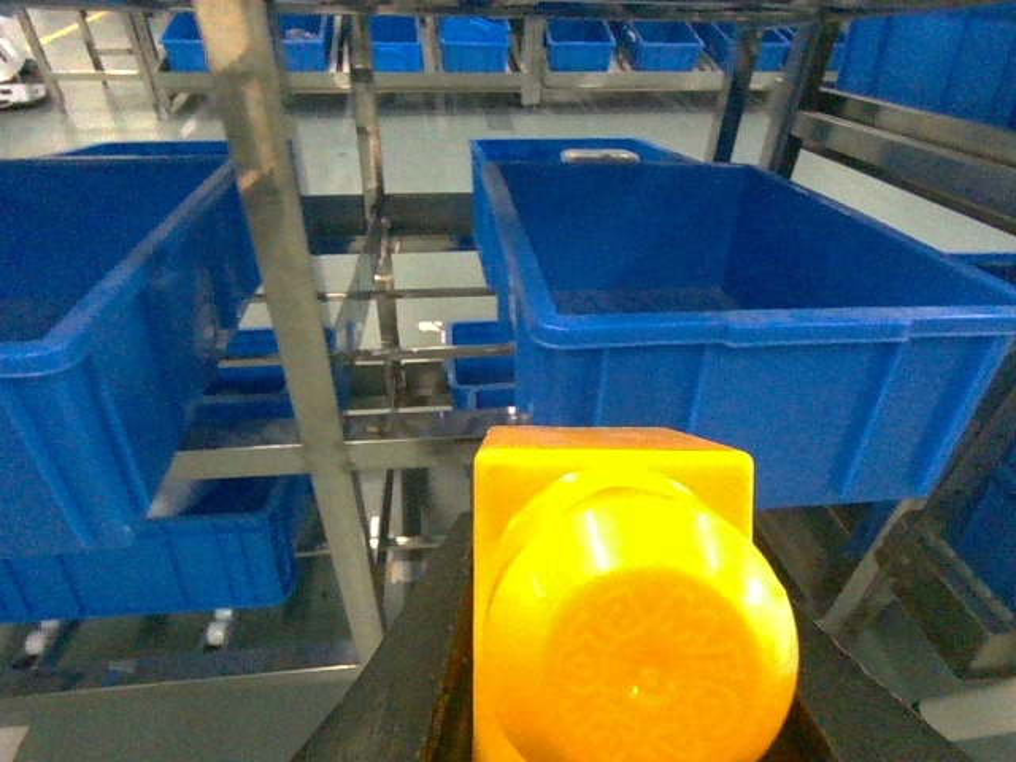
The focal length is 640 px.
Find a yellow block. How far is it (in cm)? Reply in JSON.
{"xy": [637, 635], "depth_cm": 6.1}
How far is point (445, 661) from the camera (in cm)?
6.8
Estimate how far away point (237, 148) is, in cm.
39.8
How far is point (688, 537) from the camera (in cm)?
6.3
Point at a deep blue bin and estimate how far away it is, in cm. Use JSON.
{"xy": [224, 554], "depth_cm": 83.9}
